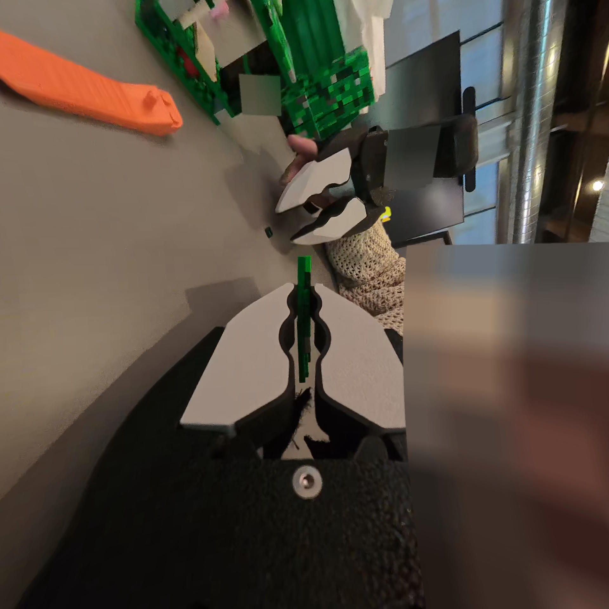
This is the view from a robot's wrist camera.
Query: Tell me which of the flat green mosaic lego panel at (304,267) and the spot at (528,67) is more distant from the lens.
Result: spot at (528,67)
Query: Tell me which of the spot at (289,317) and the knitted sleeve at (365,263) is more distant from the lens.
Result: knitted sleeve at (365,263)
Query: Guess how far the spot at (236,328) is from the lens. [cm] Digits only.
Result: 9.5
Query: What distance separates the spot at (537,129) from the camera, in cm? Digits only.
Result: 280.0
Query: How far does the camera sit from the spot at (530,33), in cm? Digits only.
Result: 245.0
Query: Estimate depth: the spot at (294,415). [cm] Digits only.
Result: 18.9
